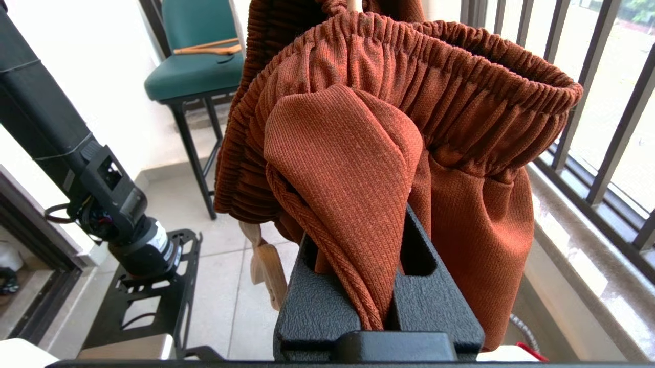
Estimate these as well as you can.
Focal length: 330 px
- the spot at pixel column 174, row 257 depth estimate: 24.3 in.
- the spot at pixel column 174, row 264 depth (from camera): 24.0 in.
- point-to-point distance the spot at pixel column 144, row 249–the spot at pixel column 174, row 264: 3.0 in.
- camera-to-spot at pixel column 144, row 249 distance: 21.6 in.
